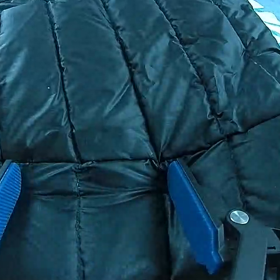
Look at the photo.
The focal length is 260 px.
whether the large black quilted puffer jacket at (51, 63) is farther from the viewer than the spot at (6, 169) Yes
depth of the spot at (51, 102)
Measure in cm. 12.3 centimeters
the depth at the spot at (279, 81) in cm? 13.1 centimeters
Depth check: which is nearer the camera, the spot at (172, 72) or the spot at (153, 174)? The spot at (153, 174)
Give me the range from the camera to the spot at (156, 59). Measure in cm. 14.3 centimeters
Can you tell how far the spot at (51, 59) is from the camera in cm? 13.7 centimeters
